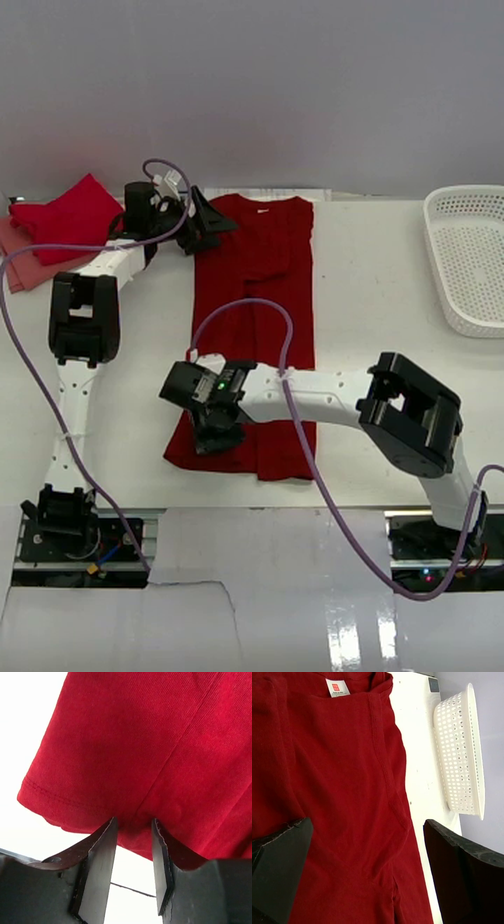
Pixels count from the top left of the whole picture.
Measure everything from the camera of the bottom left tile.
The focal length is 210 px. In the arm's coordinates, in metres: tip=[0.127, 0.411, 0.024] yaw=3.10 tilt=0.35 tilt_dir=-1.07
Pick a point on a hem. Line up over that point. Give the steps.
Hem: pixel (53, 814)
Going straight down, the gripper lands at: (134, 824)
Offset right in the image: about -0.052 m
Offset up in the image: about 0.012 m
Image right, in the arm's axes = (cos(yaw), sin(yaw)) = (cos(3.10), sin(3.10)) = (-0.999, 0.042)
Image up, in the arm's axes = (-sin(yaw), cos(yaw)) = (-0.042, -0.999)
Move = offset right * image right + offset up * image up = -0.052 * (-0.999, 0.042) + 0.012 * (-0.042, -0.999) = (0.051, -0.014) m
Goal = tip + move = (0.127, 0.411) + (0.051, -0.014) = (0.178, 0.397) m
Distance to move = sqrt(0.051^2 + (-0.014)^2) = 0.053 m
Already lined up (within 0.02 m)? 0.053 >= 0.02, so no
